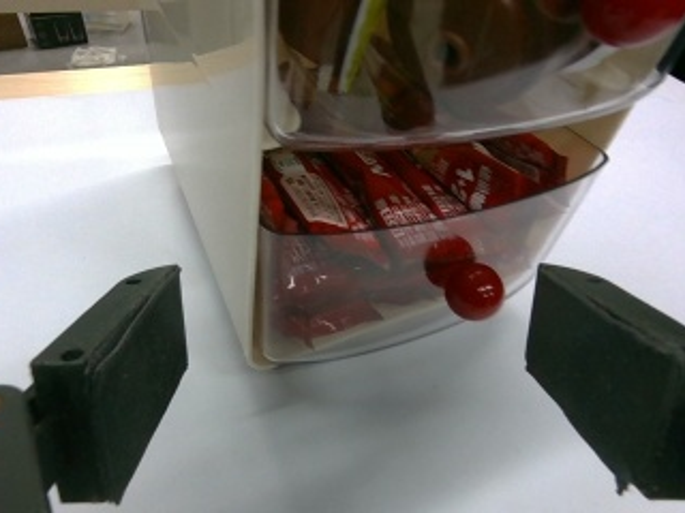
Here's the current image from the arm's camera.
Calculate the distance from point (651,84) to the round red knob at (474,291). ~8.0 centimeters.
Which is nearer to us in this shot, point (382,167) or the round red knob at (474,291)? The round red knob at (474,291).
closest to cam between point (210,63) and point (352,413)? Point (210,63).
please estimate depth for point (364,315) ~15.7 centimeters.
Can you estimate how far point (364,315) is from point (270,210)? ~5.4 centimeters.
